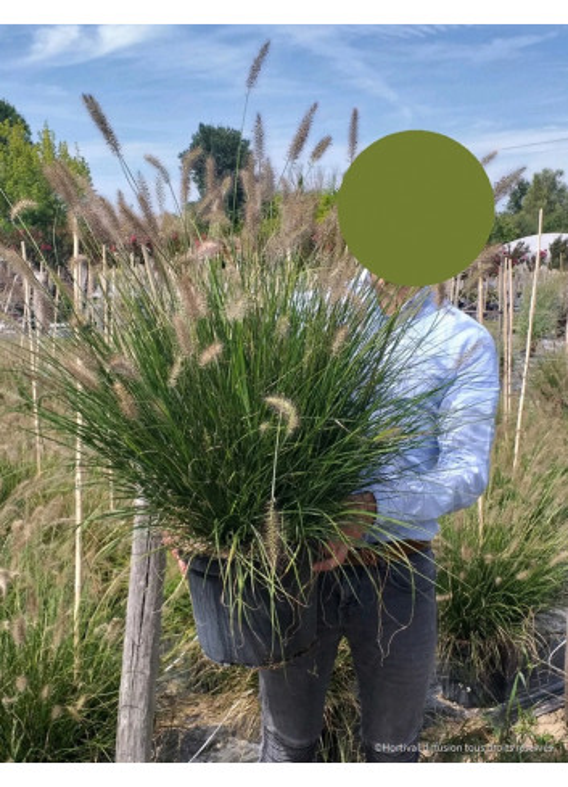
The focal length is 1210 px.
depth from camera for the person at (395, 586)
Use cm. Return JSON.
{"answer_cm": 259.4}
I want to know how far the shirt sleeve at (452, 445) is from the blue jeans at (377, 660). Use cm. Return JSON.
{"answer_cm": 51.4}
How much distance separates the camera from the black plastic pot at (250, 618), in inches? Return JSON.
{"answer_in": 88.0}
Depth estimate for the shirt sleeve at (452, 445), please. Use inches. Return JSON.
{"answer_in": 97.3}
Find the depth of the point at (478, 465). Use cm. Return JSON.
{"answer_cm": 247.3}
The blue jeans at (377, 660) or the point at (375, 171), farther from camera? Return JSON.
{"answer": "blue jeans at (377, 660)"}
